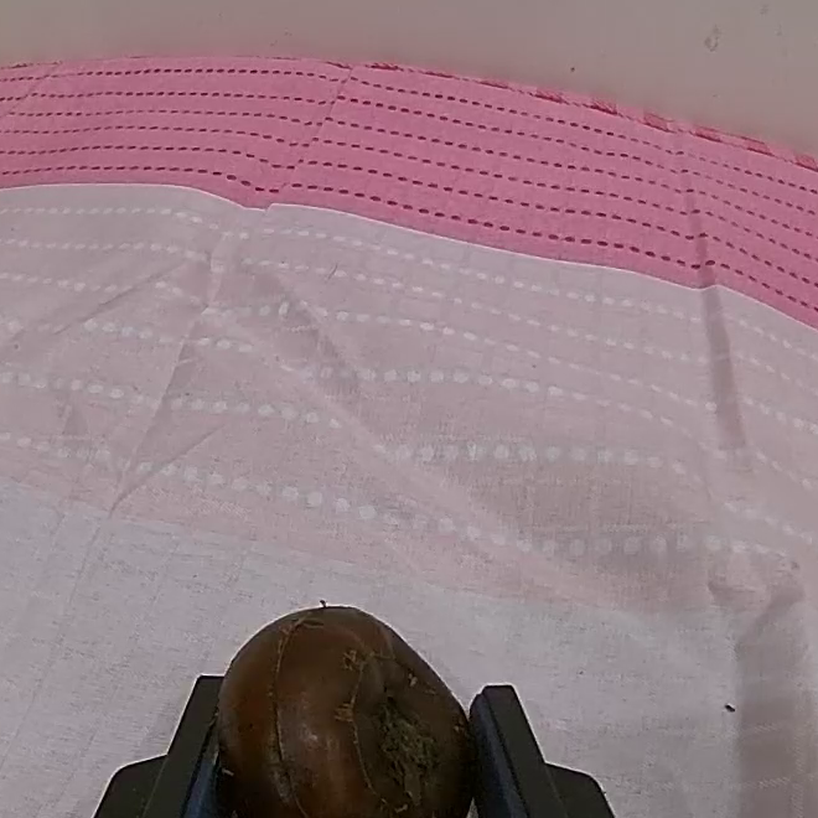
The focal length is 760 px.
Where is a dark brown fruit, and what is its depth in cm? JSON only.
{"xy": [347, 757], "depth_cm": 9.4}
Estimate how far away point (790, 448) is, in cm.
17.0
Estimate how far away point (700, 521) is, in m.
0.153
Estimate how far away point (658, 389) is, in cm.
18.2
